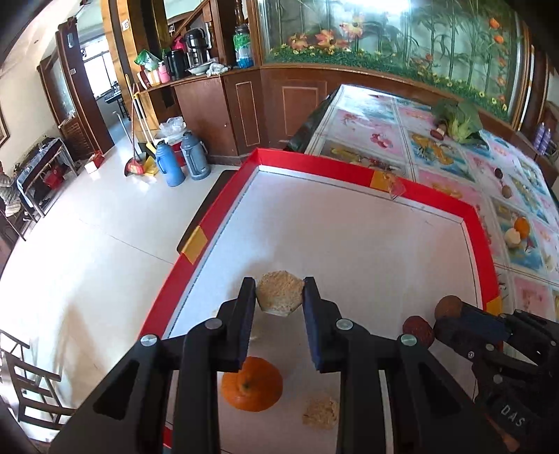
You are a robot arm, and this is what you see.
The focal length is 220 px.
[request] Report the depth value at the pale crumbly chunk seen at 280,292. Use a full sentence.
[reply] In this image, the depth of the pale crumbly chunk seen at 280,292 is roughly 10.9 cm.
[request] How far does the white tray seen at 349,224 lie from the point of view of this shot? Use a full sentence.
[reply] The z-distance from the camera to the white tray seen at 349,224 is 18.1 cm.
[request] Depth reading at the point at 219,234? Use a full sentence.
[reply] The photo places the point at 219,234 at a depth of 17.5 cm.
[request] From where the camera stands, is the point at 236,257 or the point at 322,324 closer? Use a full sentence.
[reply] Looking at the point at 236,257 and the point at 322,324, what sits nearer the lens is the point at 322,324.
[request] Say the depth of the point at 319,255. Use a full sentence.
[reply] The range from the camera to the point at 319,255 is 16.2 cm.
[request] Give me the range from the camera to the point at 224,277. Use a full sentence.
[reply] The camera depth at the point at 224,277 is 15.3 cm.
